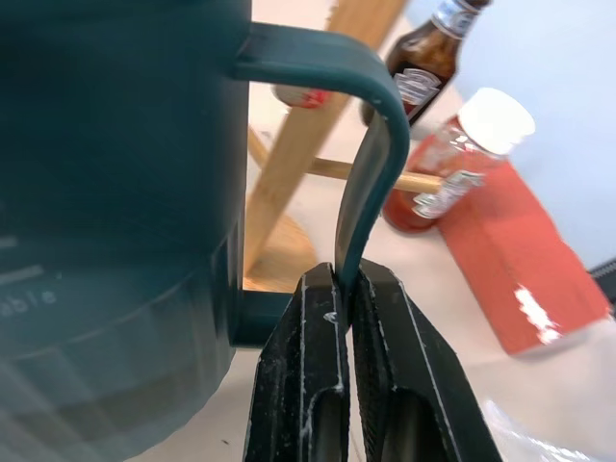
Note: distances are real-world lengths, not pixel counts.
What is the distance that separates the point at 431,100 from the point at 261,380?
1.290ft

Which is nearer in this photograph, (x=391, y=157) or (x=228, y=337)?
(x=391, y=157)

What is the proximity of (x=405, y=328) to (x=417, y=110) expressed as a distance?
371 mm

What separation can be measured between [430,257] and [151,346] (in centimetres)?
32.4

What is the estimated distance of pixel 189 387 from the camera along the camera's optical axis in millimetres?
95

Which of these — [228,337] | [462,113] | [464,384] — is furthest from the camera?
[462,113]

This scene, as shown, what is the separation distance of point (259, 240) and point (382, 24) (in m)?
0.136

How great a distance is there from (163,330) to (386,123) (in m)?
0.059

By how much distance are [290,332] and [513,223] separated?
1.119 feet

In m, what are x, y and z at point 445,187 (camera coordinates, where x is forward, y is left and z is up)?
(0.303, -0.114, 0.035)

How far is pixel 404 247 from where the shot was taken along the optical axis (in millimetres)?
357

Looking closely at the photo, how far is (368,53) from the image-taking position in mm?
68

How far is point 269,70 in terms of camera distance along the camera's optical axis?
6.0cm

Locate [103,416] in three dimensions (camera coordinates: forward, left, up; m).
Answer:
(0.082, 0.044, -0.041)

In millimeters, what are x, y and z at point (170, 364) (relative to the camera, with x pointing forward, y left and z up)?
(84, 29, -30)

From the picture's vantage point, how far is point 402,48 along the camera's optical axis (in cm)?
36.0

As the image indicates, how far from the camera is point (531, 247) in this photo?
33.9cm

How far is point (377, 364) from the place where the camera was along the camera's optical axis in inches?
2.51

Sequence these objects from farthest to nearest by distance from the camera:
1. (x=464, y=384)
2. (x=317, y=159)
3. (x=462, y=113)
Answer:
(x=462, y=113), (x=317, y=159), (x=464, y=384)

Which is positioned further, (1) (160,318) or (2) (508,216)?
(2) (508,216)

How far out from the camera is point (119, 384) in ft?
0.259

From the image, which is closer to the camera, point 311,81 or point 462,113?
point 311,81

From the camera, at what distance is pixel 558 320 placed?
309mm
